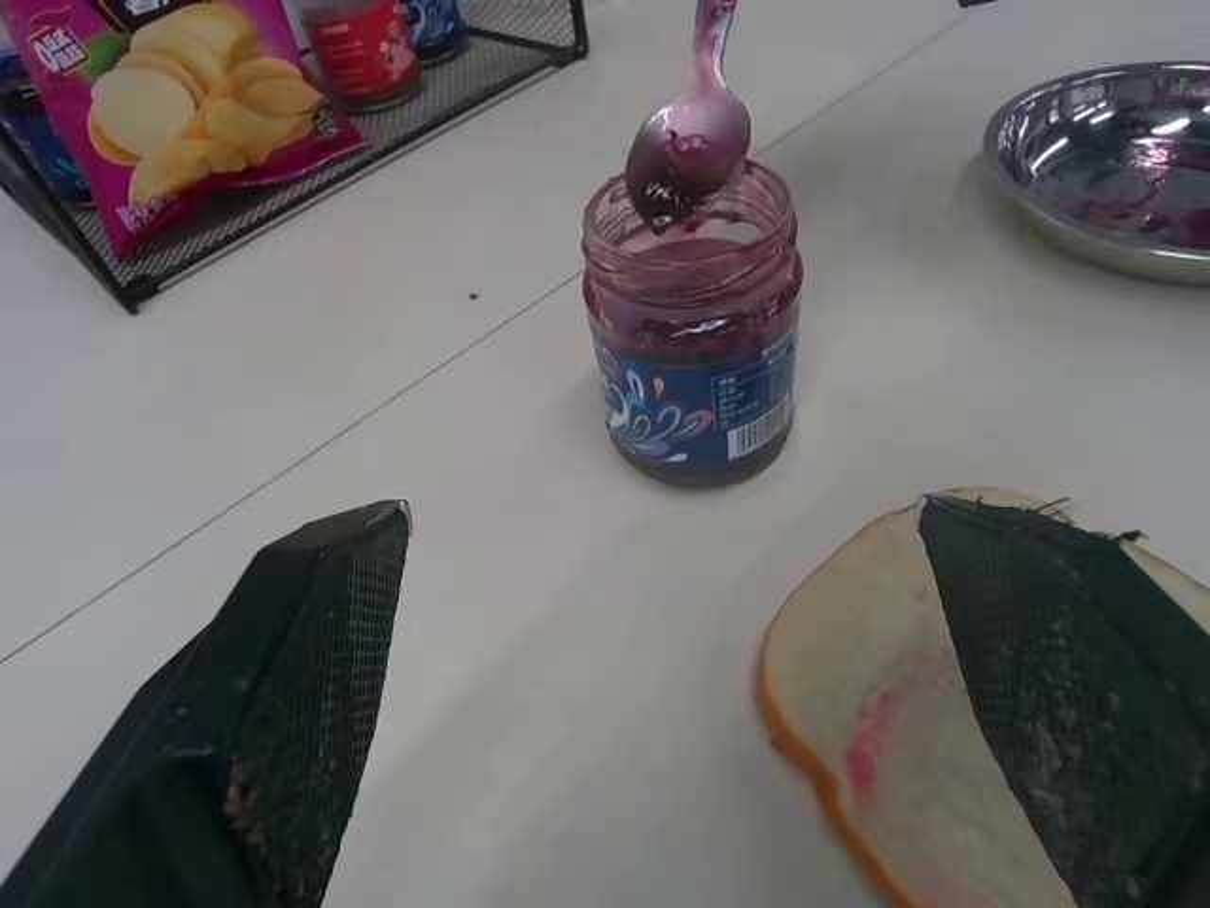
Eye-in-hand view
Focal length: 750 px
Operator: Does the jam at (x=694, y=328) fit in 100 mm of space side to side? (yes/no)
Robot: Yes.
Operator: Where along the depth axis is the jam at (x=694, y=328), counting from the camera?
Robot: 175 mm.
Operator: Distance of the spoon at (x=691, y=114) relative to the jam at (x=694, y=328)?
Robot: 49 mm.
